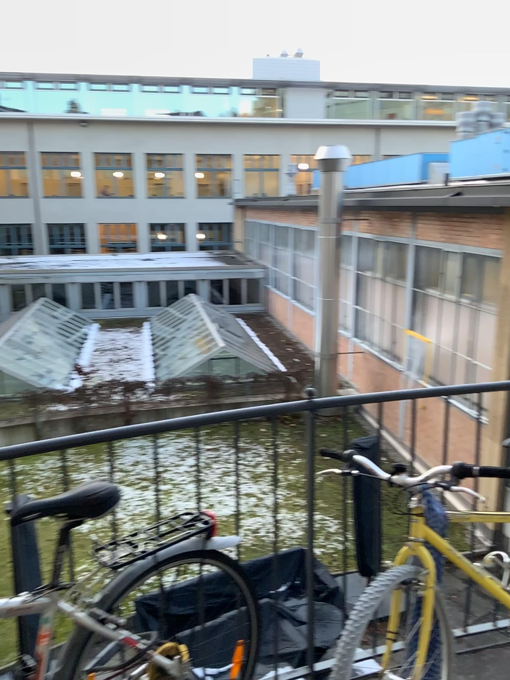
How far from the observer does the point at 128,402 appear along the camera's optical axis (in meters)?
1.67

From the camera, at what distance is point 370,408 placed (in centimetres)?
194

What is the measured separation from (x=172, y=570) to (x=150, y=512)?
0.59 feet

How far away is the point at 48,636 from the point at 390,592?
0.96 m

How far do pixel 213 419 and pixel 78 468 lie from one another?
15.9 inches

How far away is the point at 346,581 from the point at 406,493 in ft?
1.41

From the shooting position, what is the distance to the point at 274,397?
1.83 m

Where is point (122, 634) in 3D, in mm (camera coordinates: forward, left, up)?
(1544, 348, -775)

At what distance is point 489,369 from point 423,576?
72 centimetres

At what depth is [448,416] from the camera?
6.62 ft

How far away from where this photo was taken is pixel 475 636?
2186mm

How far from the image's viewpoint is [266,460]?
1.84 meters

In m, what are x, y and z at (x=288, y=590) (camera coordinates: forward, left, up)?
(1.95, -0.11, -0.83)

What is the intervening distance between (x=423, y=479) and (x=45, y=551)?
104cm

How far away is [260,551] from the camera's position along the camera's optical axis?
1.89 metres

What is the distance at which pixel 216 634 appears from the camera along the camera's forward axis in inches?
69.8

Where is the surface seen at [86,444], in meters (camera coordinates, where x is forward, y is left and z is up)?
(1.60, 0.46, -0.29)

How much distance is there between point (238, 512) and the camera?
1.83 metres
